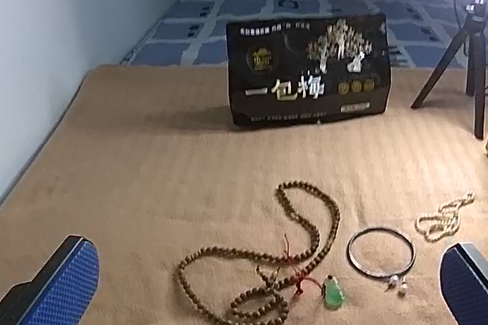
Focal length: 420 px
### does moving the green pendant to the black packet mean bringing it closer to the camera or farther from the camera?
farther

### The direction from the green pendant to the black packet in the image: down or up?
up

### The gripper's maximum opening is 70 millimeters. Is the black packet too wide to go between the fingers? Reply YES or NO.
YES.

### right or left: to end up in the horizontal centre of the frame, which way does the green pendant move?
left

